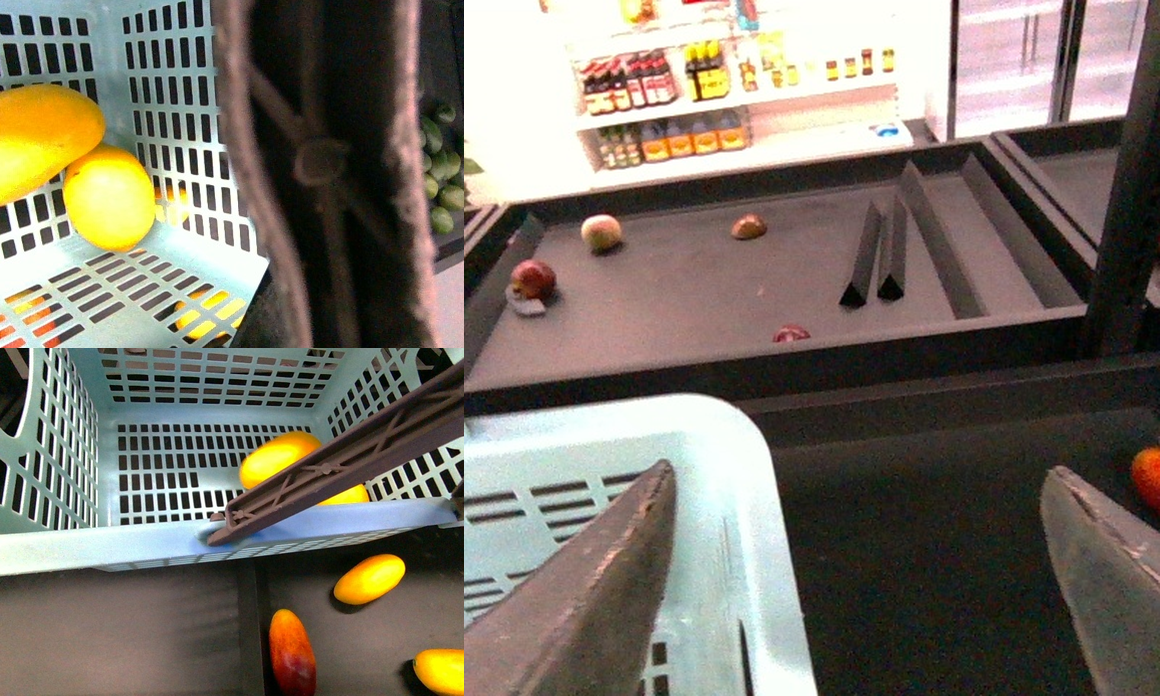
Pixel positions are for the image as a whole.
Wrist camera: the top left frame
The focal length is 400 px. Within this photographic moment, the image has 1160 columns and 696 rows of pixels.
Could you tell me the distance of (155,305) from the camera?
0.286 metres

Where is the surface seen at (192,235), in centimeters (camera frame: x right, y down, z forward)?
(-3.3, 5.1, 34.3)

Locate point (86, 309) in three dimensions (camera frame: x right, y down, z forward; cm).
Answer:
(-10.0, 9.4, 28.5)

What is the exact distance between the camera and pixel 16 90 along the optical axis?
25.8cm

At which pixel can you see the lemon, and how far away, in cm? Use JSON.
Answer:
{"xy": [110, 197], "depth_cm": 30.6}

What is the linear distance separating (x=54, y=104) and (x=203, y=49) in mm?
103

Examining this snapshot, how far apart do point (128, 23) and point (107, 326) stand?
0.733 feet

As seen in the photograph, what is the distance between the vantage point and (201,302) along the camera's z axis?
0.929ft

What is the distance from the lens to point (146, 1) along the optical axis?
0.976 feet

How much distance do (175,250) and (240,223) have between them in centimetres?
7.2

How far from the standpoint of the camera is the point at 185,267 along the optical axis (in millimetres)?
321

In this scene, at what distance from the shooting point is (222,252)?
1.051 ft

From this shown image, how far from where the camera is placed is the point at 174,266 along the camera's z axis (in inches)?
12.82

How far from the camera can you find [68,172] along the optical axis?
305mm

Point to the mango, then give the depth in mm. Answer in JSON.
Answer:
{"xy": [12, 146], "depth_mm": 247}

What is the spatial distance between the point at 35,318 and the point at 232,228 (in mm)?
148
